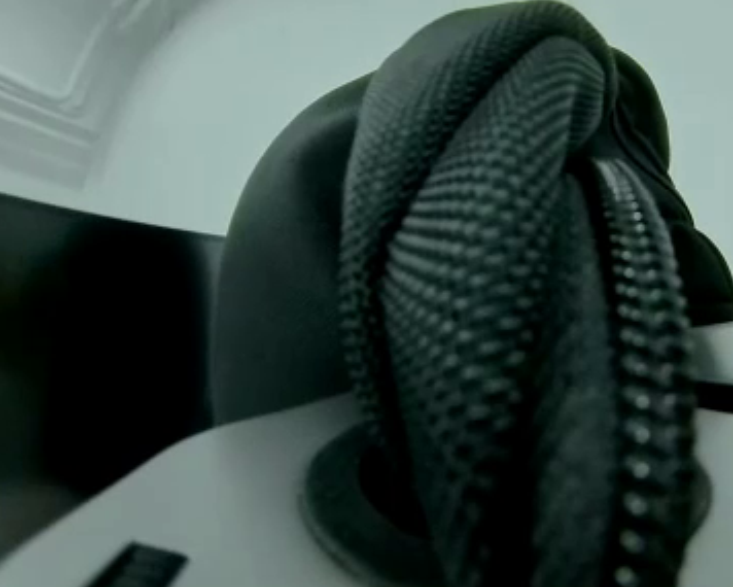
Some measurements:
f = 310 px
Tell me whether the spot at x=324, y=36 is closer to the camera than the spot at x=406, y=1. Write 1 for yes and 0 for no.
0
Does the camera see the spot at x=235, y=36 from a shorter distance than the spot at x=404, y=19? Write 1 for yes and 0 for no.
0
Say the depth of the spot at x=431, y=9. In centimetres, please. Tell me briefly.
About 55.9cm.
Which sits closer to the camera, the spot at x=217, y=215 or the spot at x=369, y=242, in this frame? Tell me briefly.
The spot at x=369, y=242, by the look of it.
